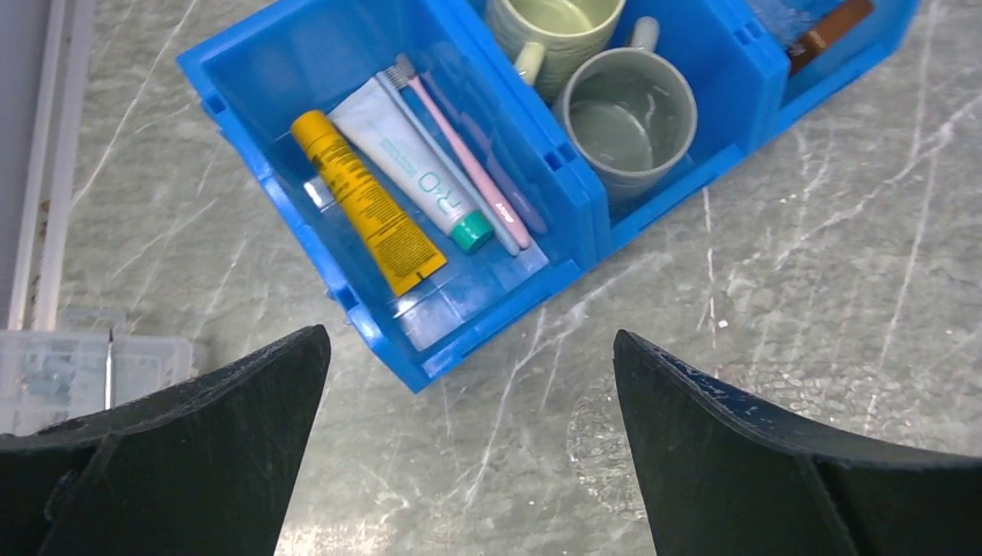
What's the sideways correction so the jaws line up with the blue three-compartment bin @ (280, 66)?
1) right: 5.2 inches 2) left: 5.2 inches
2
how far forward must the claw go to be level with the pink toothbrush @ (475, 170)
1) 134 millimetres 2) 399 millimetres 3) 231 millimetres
3
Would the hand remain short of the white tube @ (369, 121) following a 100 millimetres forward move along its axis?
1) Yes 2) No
1
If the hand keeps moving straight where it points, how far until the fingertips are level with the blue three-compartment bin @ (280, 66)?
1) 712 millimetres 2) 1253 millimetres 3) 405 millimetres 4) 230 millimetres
4
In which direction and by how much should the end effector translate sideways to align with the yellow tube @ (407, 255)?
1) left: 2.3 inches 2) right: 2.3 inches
1
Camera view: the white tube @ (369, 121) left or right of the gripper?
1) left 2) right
1
